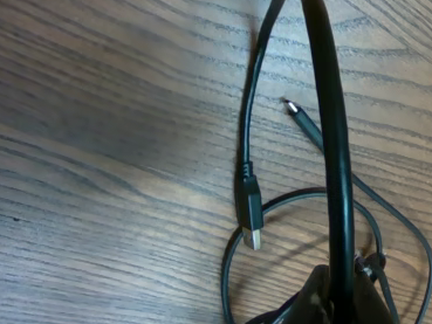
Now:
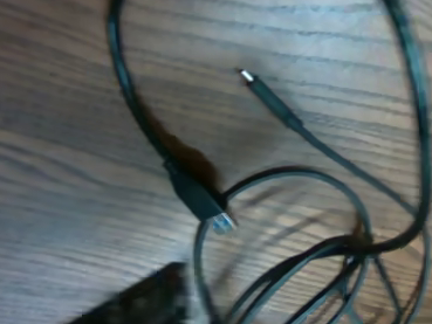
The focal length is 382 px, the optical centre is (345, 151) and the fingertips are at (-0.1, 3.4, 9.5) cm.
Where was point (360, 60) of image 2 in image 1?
[387, 97]
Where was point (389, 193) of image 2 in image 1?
[399, 217]
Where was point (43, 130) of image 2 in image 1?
[101, 145]
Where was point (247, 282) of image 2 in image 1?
[263, 293]
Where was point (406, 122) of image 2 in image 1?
[420, 154]
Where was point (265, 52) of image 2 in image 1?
[308, 85]
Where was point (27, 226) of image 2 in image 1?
[72, 234]
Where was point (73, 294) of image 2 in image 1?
[104, 301]
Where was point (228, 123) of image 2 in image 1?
[269, 147]
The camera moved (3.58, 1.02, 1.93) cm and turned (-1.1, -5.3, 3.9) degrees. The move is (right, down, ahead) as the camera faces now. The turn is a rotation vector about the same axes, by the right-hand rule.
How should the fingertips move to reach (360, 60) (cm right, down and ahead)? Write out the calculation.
Same point in image 1: (387, 97)
Lens distortion: small
Corrected for the turn = (387, 97) rotated by (1.1, 5.3, -3.9) degrees = (419, 85)
Shift in x = 419 - 360 = 59 px
Pixels from centre = 419 - 345 = 74 px
Depth = (focal length * move right - pixels from centre * move ahead) / shift = (382 * 3.58 - 74 * 1.93) / 59 = (1367.56 - 142.82) / 59 = 1224.74 / 59 = 20.8 cm
Right of the camera = (x - centre x) * depth / focal length = (360 - 345) * 20.8 / 382 = 0.8 cm
Down from the camera = (y - centre y) * depth / focal length = (60 - 151) * 20.8 / 382 = -5.0 cm
From the fingertips = (right, down, depth) - fingertips = (0.8, -5.0, 20.8) - (-0.1, 3.4, 9.5) = (0.9, -8.4, 11.3) cm
Is that point where the fingertips would close? no
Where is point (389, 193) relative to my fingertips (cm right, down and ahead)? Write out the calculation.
Same point in image 1: (399, 217)
Lens distortion: small
Corrected for the turn = (399, 217) rotated by (1.1, 5.3, -3.9) degrees = (440, 206)
Shift in x = 440 - 389 = 51 px
Pixels from centre = 440 - 345 = 95 px
Depth = (focal length * move right - pixels from centre * move ahead) / shift = (382 * 3.58 - 95 * 1.93) / 51 = (1367.56 - 183.35) / 51 = 1184.21 / 51 = 23.2 cm
Right of the camera = (x - centre x) * depth / focal length = (389 - 345) * 23.2 / 382 = 2.7 cm
Down from the camera = (y - centre y) * depth / focal length = (193 - 151) * 23.2 / 382 = 2.6 cm
From the fingertips = (right, down, depth) - fingertips = (2.7, 2.6, 23.2) - (-0.1, 3.4, 9.5) = (2.8, -0.8, 13.7) cm
Is that point where the fingertips would close? no
